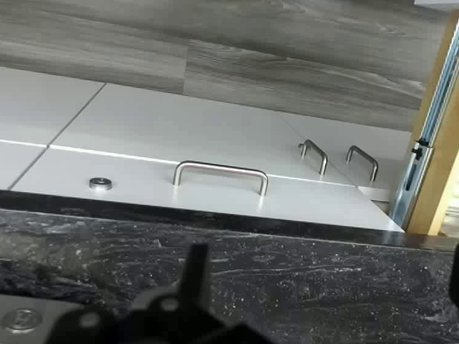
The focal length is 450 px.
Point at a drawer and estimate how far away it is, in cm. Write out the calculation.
Location: (299, 200)
Edges: (30, 169), (377, 206)
Span in pixels = √((377 - 30)² + (206 - 169)²) = 349 px
Physical span ≈ 41.3 cm
Distance = focal length × physical span / span in pixels = 450 × 41.3 / 349 = 53.3 cm
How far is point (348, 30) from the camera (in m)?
1.211
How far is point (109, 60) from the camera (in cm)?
115.1
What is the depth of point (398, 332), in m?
0.480
